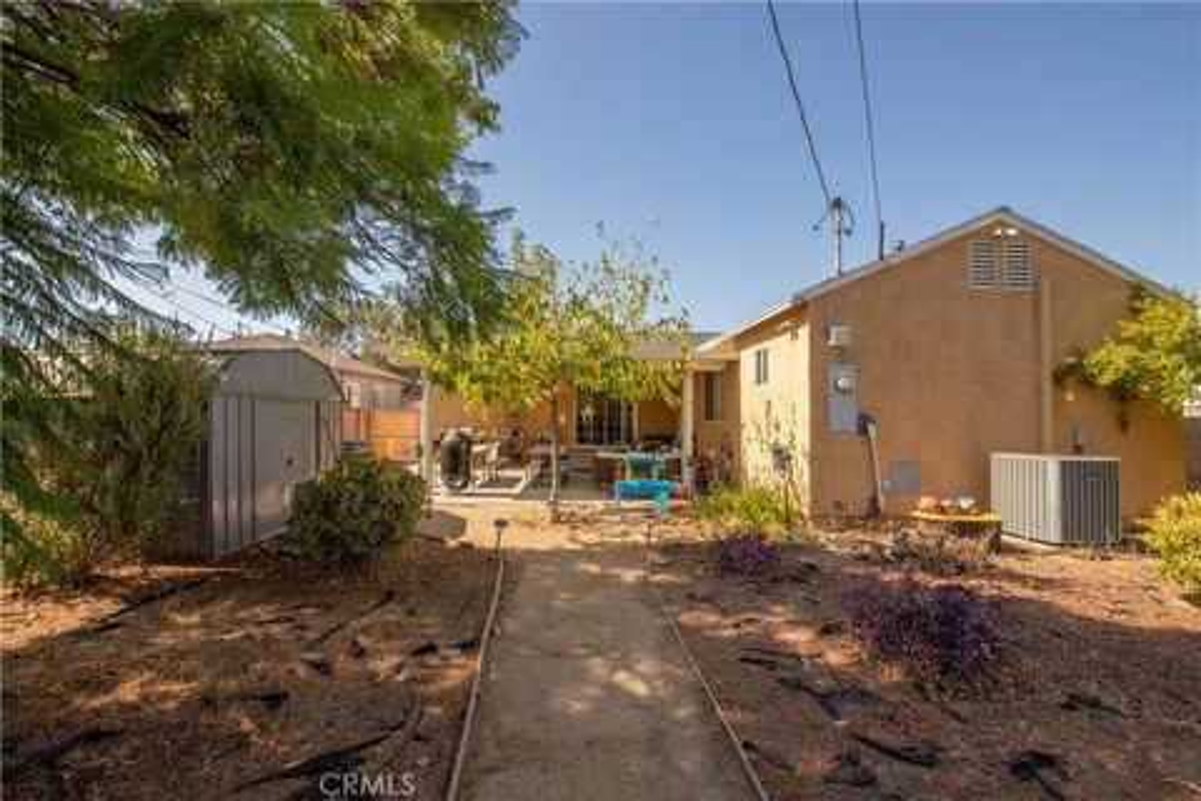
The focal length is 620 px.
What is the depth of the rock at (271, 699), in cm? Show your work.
Endpoints: (250, 699), (288, 693)
Real size ≈ 26.7 cm
Size in the image = √((288 - 250)² + (699 - 693)²) = 38 px
Depth = focal length · real size / size in the image = 620 · 26.7 / 38 = 435.6 cm
